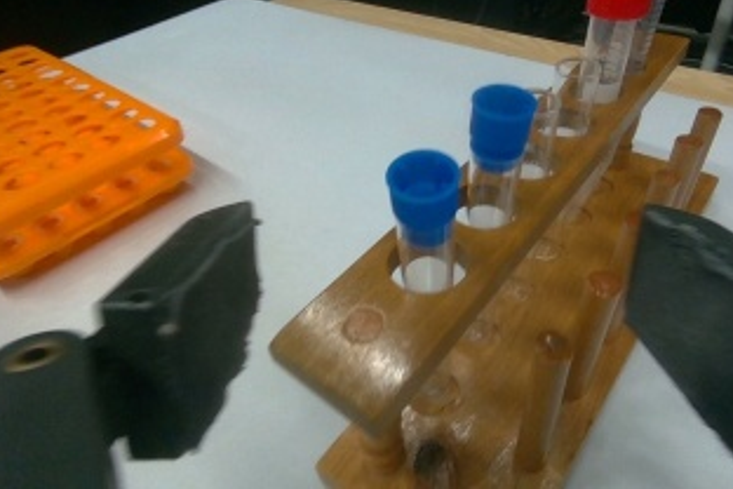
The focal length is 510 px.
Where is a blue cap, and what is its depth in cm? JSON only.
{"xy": [503, 104], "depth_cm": 12.9}
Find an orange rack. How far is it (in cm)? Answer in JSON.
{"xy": [38, 153], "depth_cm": 28.6}
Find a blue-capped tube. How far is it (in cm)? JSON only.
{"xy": [421, 175], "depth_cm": 9.8}
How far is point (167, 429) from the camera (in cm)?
6.9
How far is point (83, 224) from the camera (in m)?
0.275
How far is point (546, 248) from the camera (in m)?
0.240
